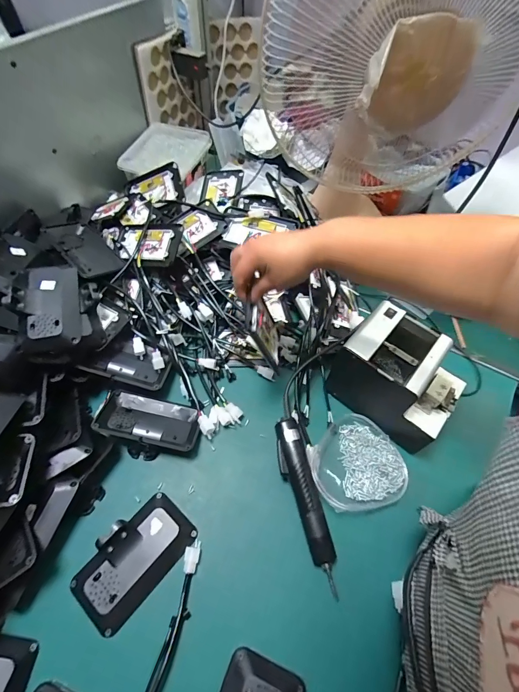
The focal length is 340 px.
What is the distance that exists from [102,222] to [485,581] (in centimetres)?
84.1

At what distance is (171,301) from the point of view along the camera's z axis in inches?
26.04

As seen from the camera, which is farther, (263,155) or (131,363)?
(263,155)

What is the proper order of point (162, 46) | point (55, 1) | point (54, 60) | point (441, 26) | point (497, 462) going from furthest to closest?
point (55, 1), point (54, 60), point (162, 46), point (441, 26), point (497, 462)

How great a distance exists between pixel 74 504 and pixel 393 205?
36.74 inches

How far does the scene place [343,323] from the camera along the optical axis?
2.177 feet

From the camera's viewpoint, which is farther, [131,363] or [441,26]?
[131,363]

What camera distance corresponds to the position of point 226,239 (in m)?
0.657

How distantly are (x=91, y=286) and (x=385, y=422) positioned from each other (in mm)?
538

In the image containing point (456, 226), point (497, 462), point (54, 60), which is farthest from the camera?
point (54, 60)

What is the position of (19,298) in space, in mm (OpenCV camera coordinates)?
(-365, -72, 515)

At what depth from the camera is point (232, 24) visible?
0.912m

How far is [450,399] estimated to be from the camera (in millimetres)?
519

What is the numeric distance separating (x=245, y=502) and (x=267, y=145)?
0.768 meters

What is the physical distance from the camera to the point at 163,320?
2.045 ft

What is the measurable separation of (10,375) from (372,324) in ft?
1.724

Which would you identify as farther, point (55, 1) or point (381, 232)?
point (55, 1)

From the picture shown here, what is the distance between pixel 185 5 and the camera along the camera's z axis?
2.614 feet

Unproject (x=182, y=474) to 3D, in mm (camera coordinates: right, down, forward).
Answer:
(-122, 201, 533)

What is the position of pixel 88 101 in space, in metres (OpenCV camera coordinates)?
(-0.494, -0.708, 0.982)

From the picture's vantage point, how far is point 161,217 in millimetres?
698

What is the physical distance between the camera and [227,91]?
1.044 m

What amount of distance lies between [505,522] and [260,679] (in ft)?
1.140
